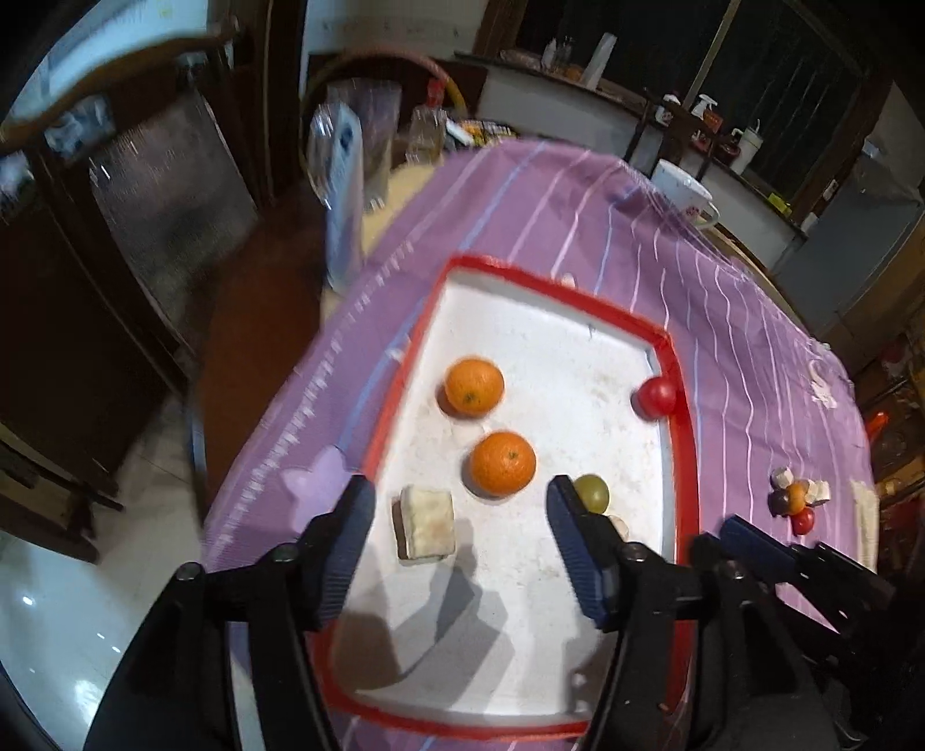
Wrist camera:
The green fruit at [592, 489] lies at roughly 7.4 in from the camera.
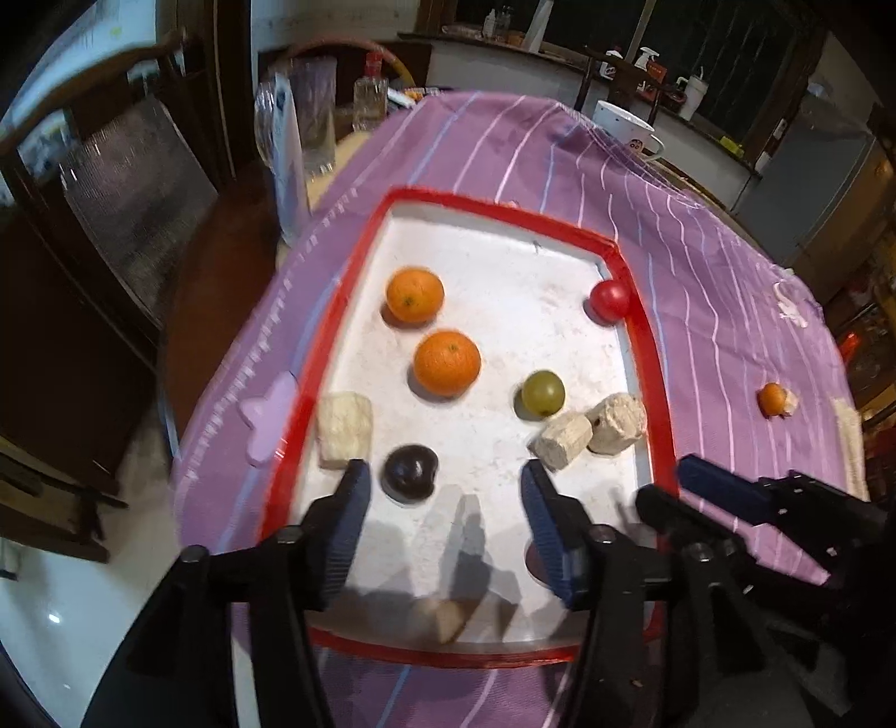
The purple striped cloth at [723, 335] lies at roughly 10.9 in from the camera.
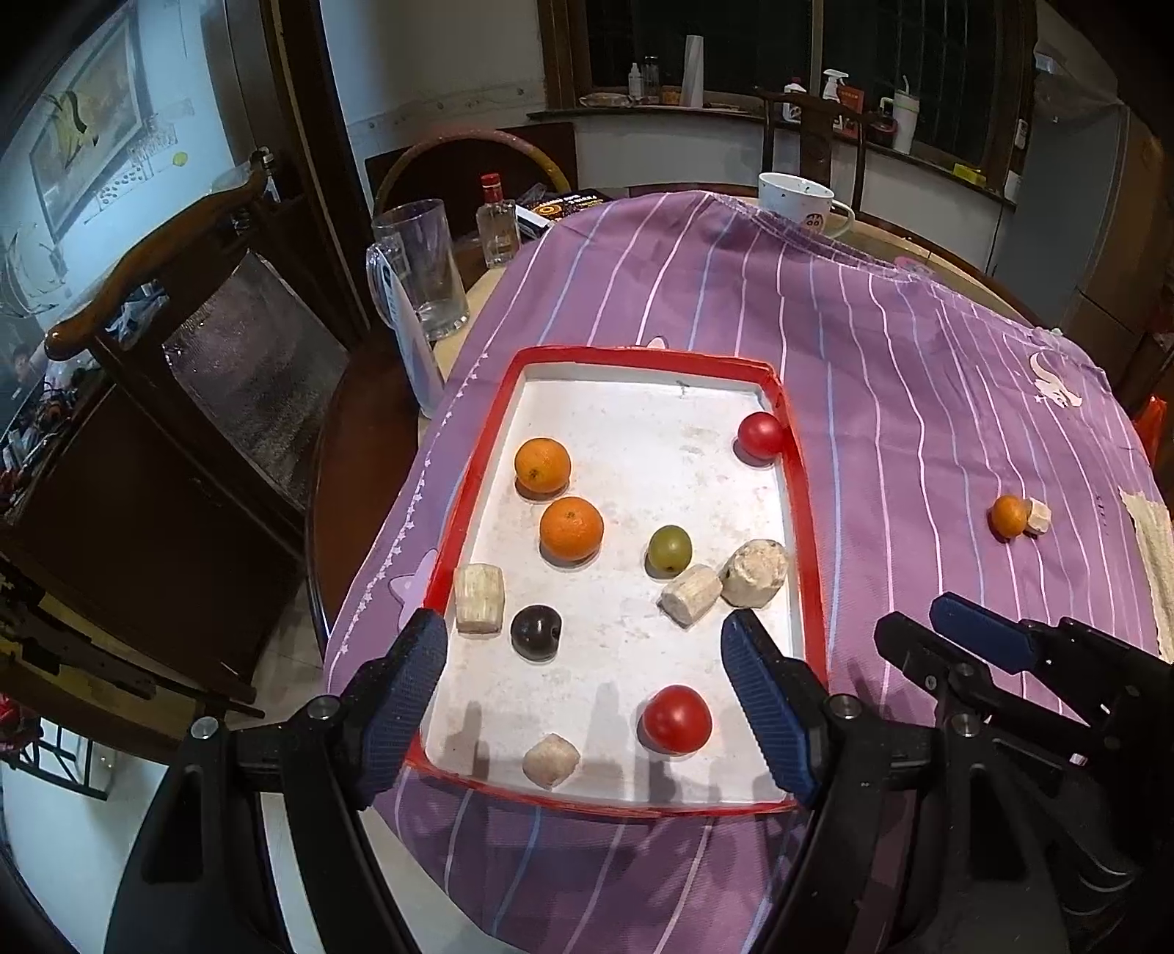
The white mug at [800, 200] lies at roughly 16.2 in from the camera.
